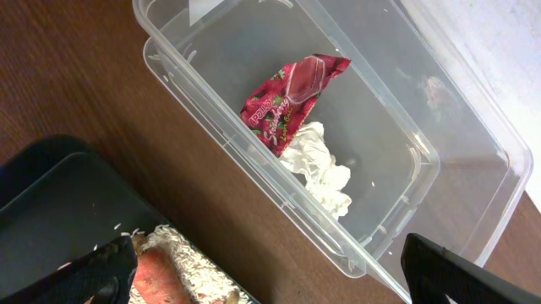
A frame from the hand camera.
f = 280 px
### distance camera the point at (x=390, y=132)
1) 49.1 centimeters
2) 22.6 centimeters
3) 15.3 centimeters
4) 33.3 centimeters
4) 33.3 centimeters

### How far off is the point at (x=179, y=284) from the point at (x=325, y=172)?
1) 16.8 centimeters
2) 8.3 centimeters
1) 16.8 centimeters

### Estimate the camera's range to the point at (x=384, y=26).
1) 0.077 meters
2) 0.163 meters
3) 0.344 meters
3) 0.344 meters

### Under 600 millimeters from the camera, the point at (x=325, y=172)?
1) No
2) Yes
2) Yes

